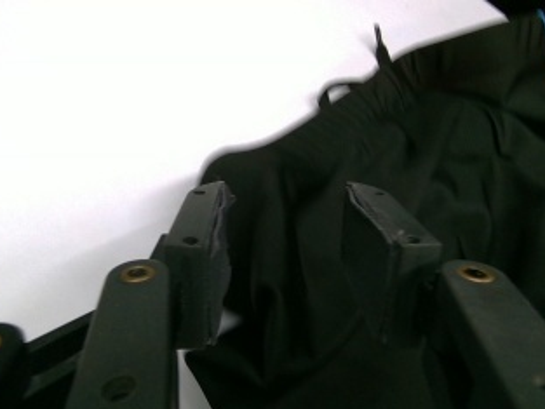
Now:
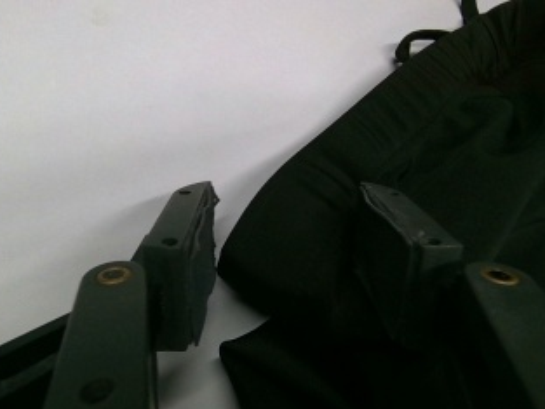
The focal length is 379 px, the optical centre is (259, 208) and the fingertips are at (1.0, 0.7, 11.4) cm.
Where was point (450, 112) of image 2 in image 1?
[365, 140]
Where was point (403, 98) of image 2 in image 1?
[332, 129]
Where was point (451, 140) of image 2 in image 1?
[367, 161]
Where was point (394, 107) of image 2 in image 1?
[327, 135]
